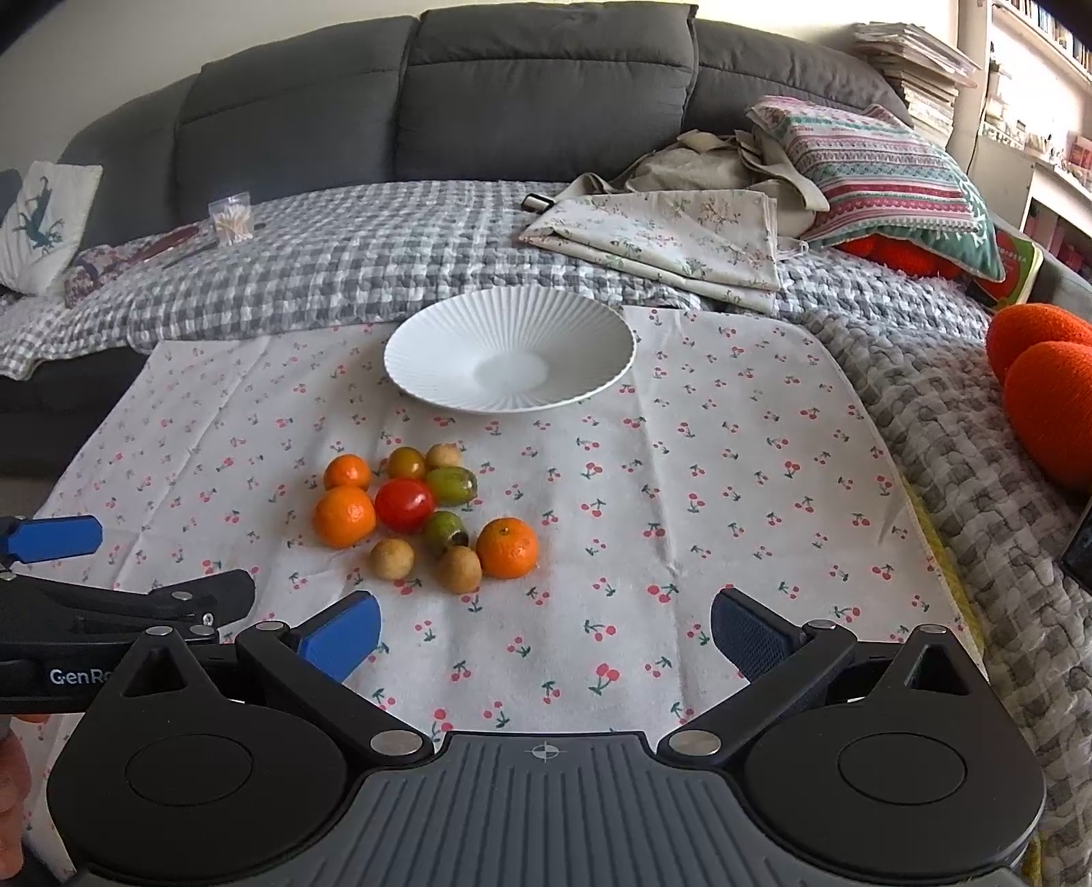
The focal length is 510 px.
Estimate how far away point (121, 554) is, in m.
0.300
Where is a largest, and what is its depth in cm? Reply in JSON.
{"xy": [344, 516], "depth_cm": 30.0}
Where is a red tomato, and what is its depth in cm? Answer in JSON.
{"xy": [403, 505], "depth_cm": 31.8}
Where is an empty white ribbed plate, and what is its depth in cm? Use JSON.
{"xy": [409, 340], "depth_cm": 44.6}
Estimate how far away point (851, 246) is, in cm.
61.2
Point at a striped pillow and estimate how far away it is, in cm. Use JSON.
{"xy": [880, 178], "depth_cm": 51.4}
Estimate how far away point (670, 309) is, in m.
0.504
